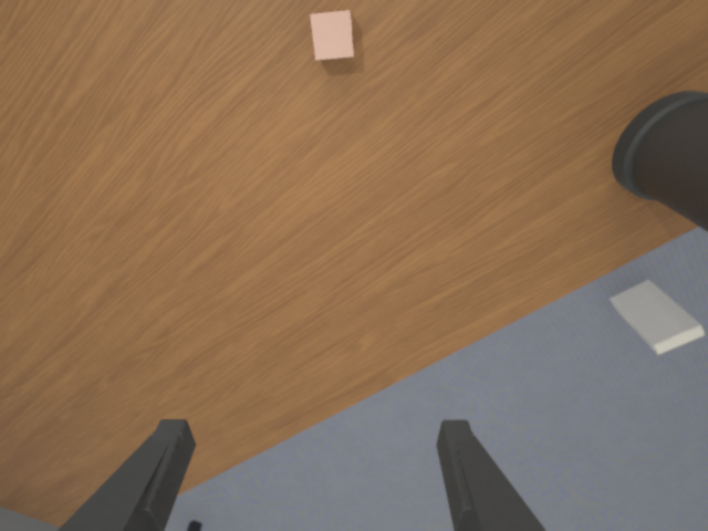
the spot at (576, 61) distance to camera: 289mm
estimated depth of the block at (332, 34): 256mm
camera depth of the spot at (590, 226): 369mm
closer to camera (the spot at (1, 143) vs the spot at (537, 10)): The spot at (537, 10)
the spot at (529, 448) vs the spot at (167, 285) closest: The spot at (167, 285)
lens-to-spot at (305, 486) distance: 2252mm
